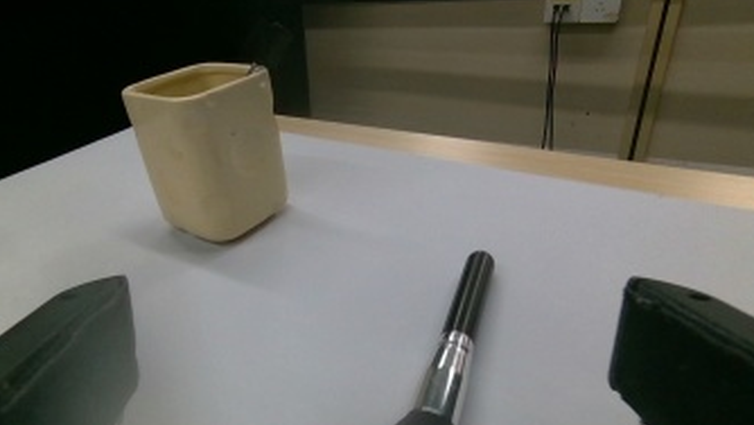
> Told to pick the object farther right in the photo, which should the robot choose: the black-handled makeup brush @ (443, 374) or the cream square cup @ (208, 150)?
the black-handled makeup brush
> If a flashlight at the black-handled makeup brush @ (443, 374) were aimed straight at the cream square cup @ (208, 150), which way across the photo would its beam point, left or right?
left
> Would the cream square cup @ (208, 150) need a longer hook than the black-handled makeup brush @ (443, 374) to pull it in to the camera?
yes
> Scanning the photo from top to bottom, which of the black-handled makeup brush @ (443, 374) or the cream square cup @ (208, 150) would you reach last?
the black-handled makeup brush
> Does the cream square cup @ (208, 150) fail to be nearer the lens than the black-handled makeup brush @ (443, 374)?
yes
